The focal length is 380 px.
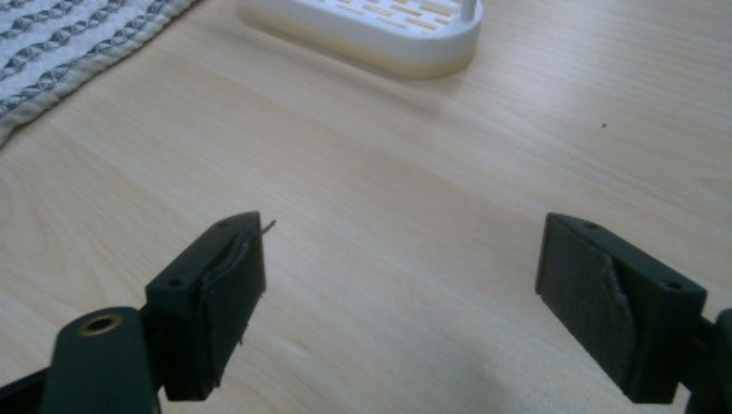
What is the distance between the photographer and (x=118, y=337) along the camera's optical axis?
5.7 cm

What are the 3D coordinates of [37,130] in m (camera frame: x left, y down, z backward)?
(0.178, -0.042, -0.202)

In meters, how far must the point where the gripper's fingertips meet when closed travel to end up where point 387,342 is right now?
0.046

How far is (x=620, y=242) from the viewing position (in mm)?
78

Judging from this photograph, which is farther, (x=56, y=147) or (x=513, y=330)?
(x=56, y=147)

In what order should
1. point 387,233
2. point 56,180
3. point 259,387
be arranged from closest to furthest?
point 259,387, point 387,233, point 56,180

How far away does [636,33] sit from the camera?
0.758 ft

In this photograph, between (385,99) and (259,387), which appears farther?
(385,99)

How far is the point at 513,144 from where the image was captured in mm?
183

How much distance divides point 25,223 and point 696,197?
0.977 ft

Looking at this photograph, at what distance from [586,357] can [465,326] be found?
0.134ft

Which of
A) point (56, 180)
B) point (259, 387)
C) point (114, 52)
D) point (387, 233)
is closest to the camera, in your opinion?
point (259, 387)

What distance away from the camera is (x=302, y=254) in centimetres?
15.4

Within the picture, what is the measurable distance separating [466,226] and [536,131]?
69mm

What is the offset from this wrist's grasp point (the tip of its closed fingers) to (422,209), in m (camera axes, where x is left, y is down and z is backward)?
(-0.016, -0.005, -0.051)

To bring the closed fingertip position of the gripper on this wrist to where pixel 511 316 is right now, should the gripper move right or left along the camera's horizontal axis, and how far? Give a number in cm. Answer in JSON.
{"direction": "right", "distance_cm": 4.4}

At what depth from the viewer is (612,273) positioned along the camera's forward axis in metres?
0.073

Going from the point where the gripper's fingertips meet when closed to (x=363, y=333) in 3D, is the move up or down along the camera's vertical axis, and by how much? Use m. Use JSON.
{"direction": "down", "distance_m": 0.039}

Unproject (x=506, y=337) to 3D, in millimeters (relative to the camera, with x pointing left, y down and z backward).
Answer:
(-50, 46, -132)

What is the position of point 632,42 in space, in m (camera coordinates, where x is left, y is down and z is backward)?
(-0.162, -0.100, -0.226)

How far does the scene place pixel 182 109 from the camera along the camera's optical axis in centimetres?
20.7

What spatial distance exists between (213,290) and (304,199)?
10.4 centimetres

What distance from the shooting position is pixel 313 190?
6.77 inches

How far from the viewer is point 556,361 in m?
0.127

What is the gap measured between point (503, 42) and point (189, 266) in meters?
0.230

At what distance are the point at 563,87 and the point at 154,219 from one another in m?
0.219

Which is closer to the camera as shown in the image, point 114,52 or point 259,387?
point 259,387
